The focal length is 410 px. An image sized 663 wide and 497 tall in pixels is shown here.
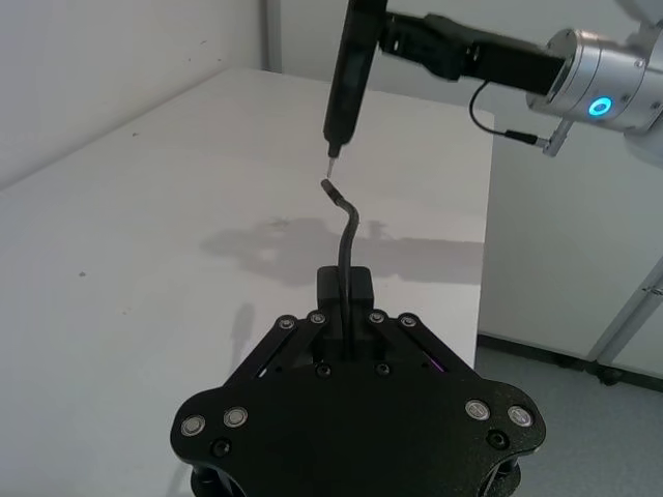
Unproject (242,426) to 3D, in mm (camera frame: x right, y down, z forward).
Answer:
(-21, 41, 97)

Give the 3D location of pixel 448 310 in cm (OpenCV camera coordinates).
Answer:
(9.7, 4.8, 34.2)

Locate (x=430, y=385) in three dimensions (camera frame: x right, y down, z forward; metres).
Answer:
(0.026, 0.035, 0.107)

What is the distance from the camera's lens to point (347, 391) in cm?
10.6

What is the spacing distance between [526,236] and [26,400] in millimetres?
938

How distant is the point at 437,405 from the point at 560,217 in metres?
0.913

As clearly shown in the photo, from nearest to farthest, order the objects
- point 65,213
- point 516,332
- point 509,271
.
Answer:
point 65,213 → point 509,271 → point 516,332

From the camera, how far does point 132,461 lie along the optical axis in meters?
0.236

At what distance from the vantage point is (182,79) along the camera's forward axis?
668 mm

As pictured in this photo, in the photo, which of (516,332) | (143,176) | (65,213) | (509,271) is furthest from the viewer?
(516,332)

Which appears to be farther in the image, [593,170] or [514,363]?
[514,363]

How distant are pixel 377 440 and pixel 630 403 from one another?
4.242 ft

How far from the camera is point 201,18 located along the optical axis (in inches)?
26.12

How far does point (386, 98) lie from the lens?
0.709m

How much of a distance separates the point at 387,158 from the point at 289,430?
18.89 inches

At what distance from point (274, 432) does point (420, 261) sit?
1.015 feet

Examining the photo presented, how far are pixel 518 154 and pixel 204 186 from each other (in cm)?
64.8

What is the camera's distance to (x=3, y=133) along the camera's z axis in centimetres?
42.5

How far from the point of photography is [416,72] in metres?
0.788

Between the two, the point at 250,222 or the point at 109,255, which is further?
the point at 250,222

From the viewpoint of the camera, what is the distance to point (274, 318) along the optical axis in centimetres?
32.4

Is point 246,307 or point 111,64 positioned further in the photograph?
point 111,64

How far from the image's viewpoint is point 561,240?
35.78 inches
